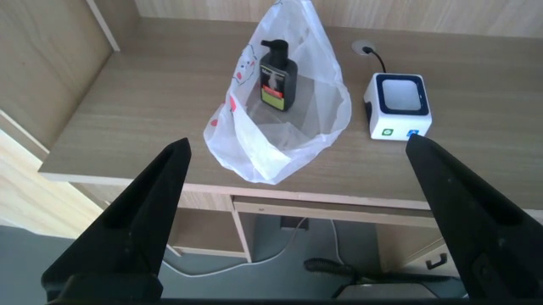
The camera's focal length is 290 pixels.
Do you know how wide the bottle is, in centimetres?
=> 6.5
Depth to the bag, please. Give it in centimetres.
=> 39.5
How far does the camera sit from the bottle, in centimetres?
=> 46.9
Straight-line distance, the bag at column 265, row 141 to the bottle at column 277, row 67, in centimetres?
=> 14.8
